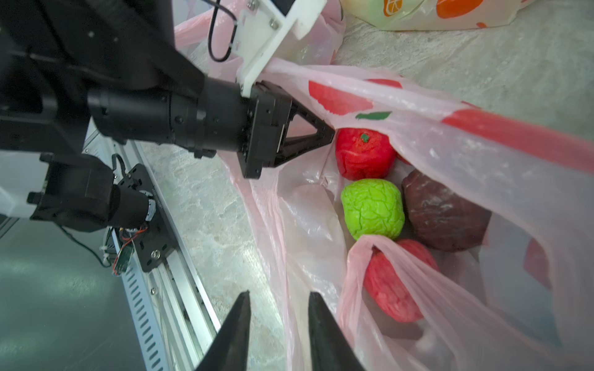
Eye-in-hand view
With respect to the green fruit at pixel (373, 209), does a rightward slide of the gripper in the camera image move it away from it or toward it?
toward it
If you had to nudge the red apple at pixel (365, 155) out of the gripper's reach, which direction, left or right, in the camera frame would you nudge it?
right
